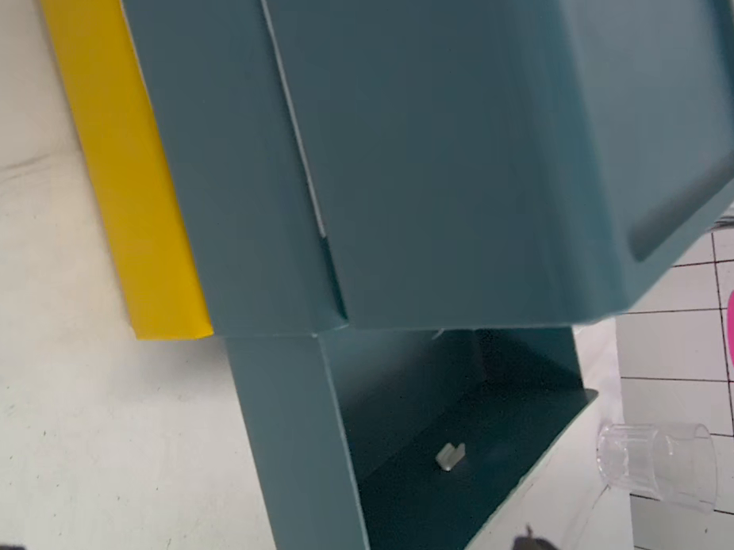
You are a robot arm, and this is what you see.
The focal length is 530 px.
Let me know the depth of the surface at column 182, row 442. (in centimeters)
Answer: 28.0
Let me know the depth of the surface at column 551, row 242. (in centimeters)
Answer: 12.0
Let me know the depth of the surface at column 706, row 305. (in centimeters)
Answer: 74.6
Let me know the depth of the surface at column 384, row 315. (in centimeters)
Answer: 15.0
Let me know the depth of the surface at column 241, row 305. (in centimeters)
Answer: 18.8
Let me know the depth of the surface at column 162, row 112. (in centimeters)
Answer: 19.1
